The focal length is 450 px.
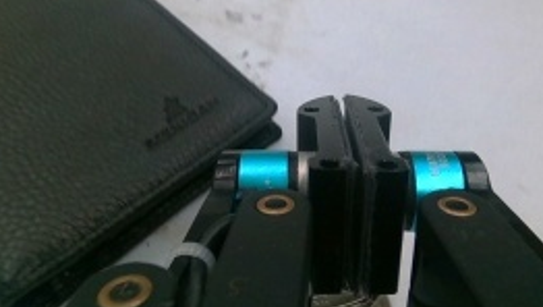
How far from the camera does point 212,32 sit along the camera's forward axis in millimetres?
190

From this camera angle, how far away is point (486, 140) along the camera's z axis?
6.28 inches

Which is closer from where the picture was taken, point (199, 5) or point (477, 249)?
point (477, 249)

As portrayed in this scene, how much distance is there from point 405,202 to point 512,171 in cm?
9.1

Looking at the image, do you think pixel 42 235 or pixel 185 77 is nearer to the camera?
pixel 42 235

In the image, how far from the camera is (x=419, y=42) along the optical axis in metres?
0.19

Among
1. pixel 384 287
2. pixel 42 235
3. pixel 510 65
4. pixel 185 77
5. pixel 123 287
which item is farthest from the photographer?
pixel 510 65

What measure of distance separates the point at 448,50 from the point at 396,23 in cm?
2.5

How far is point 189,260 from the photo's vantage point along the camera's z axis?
0.07 meters

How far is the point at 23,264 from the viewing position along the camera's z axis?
11.9 cm

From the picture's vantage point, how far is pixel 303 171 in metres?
0.09

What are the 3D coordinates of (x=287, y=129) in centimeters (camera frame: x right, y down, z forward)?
(0.6, -0.9, 16.3)

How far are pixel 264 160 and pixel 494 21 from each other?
0.512 ft

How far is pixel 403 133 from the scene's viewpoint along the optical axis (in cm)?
16.1

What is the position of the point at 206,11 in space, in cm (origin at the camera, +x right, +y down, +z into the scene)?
(-2.8, -6.2, 19.6)

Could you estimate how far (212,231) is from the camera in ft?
0.26
